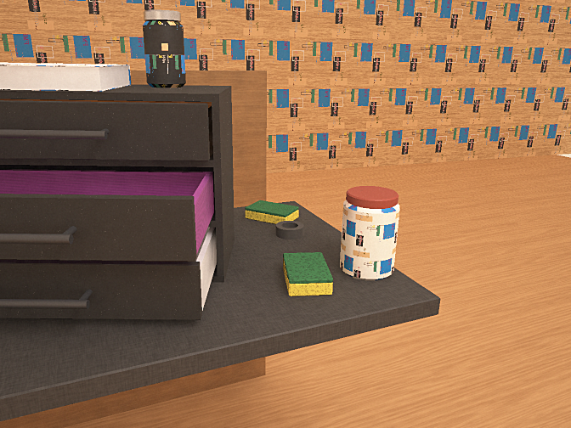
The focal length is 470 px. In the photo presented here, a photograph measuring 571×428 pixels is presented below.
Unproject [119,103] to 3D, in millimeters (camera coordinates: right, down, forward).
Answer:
(-218, -146, 615)

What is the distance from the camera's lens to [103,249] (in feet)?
1.76

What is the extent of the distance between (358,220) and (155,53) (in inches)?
15.41

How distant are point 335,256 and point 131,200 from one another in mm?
403

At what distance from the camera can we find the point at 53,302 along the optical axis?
21.29 inches

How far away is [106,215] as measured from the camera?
0.52 m

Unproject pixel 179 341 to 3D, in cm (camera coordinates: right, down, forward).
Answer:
(-12.7, 15.4, 56.4)

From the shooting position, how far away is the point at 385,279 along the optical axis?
73.1cm

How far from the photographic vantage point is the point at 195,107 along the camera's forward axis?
2.025ft

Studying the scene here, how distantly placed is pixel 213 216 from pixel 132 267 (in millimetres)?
164

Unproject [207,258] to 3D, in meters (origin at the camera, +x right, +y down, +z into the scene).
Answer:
(-0.109, 0.063, 0.656)

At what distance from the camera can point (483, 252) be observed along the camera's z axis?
2.51 metres

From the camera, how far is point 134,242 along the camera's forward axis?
0.53 meters

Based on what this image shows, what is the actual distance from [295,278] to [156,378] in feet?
0.76

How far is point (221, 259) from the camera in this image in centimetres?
70.0

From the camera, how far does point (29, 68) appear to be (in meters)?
0.63
